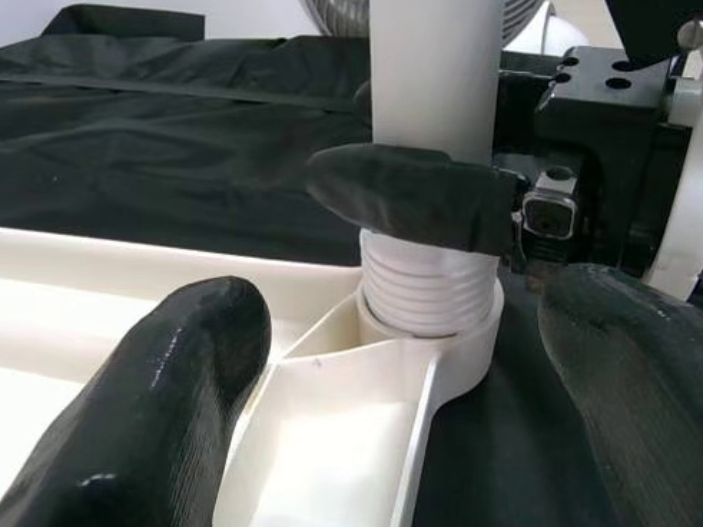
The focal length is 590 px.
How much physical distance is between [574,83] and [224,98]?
42.3cm

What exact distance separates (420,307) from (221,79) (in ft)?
1.393

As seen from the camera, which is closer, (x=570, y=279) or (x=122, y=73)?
(x=570, y=279)

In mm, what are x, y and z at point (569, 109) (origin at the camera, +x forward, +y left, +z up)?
(134, -51, 36)

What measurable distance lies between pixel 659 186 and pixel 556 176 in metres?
0.023

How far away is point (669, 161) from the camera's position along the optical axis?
131 millimetres

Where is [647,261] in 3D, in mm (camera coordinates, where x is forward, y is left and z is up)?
(141, -73, 0)

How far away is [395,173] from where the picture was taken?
154 mm

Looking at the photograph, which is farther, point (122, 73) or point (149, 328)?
point (122, 73)

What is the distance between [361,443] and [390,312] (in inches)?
1.84

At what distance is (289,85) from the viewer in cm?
52.9

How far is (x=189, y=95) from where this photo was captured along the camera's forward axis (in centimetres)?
52.3

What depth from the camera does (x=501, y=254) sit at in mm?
149

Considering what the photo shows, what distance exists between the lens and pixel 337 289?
24.5 cm

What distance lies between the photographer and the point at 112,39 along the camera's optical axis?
600mm

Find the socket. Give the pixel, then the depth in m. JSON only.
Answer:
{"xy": [470, 358], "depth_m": 0.220}

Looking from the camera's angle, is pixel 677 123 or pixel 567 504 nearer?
pixel 677 123

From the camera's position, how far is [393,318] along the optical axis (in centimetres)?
20.8
